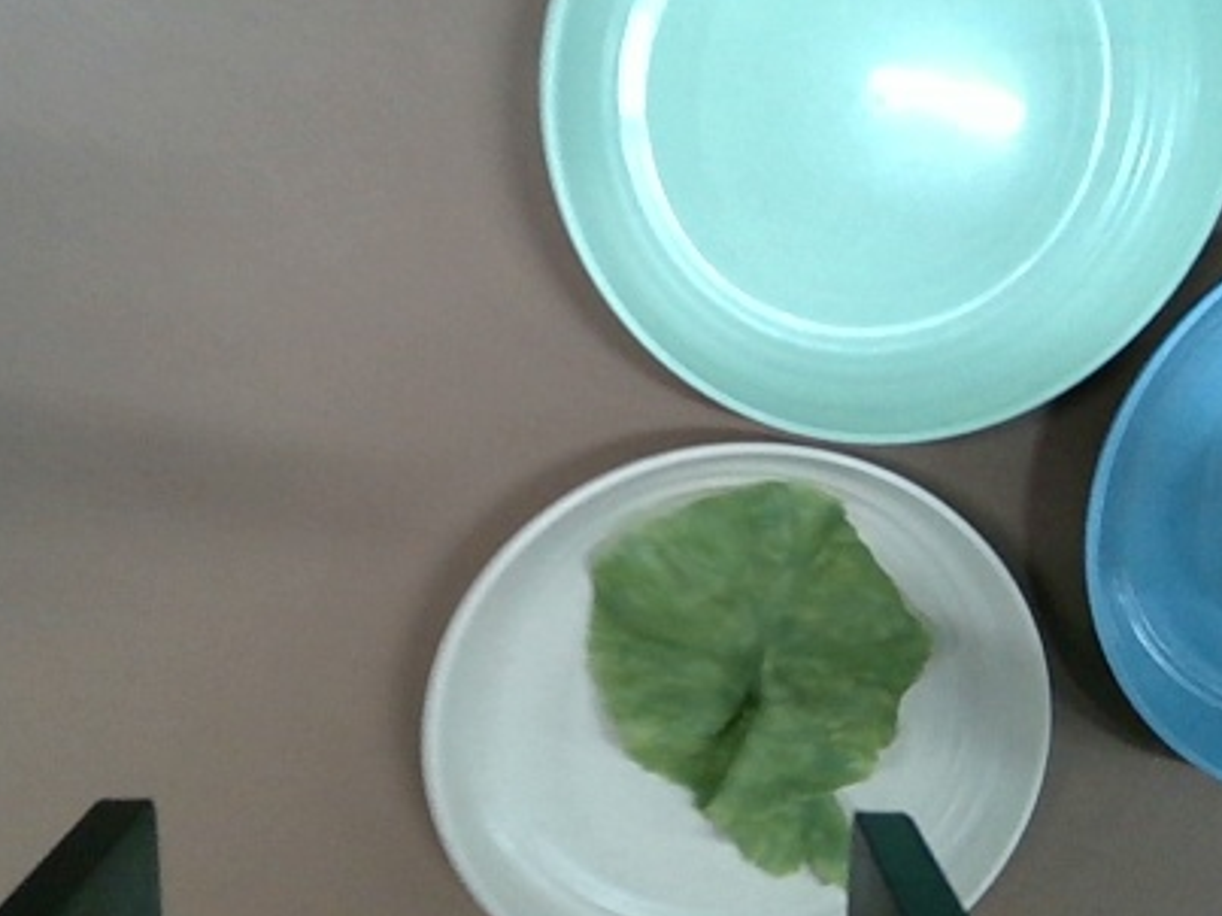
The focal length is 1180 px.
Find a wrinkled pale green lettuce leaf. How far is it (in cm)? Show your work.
Location: (756, 644)
Edges: (644, 766), (899, 592)
Apparent span = √((899 − 644)² + (766 − 592)²) = 309 px
Actual span ≈ 9.8 cm
Distance = focal length × actual span ÷ apparent span = 1180 × 9.8 ÷ 309 = 37.4 cm
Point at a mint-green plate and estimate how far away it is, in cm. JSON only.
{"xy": [905, 43], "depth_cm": 33.5}
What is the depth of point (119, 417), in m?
0.363
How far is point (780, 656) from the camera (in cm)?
36.7
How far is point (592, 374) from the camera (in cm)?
36.4
